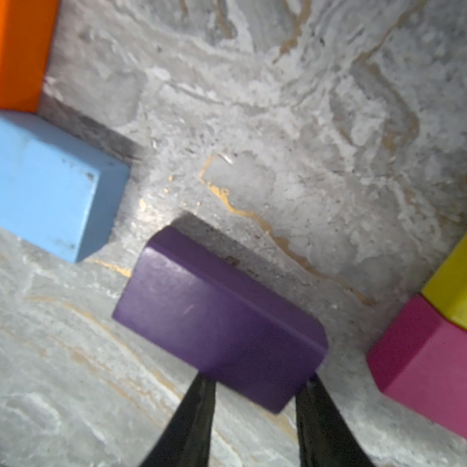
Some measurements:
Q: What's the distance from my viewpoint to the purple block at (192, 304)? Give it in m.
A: 0.08 m
